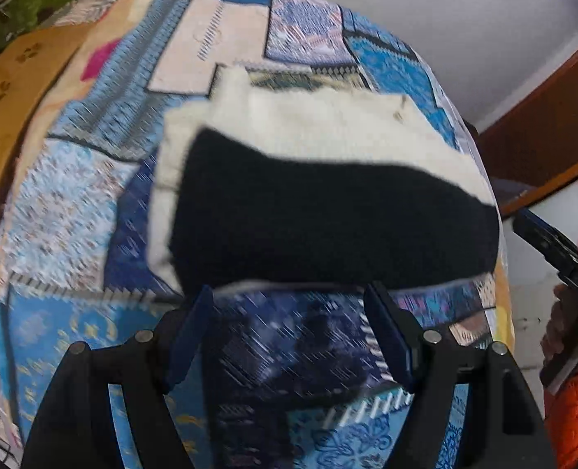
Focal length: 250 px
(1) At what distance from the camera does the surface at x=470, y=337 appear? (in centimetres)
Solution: 19.4
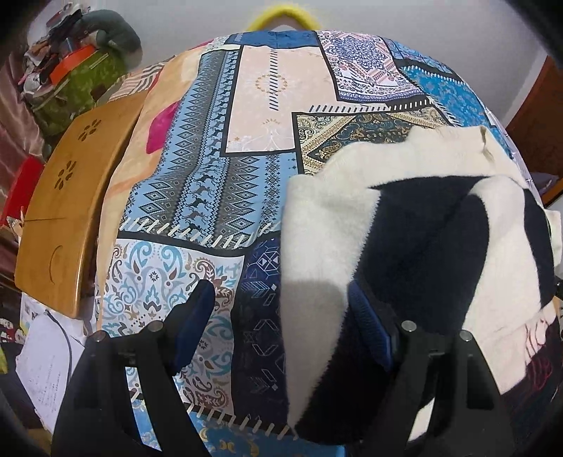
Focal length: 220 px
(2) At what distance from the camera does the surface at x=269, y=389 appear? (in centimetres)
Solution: 10.7
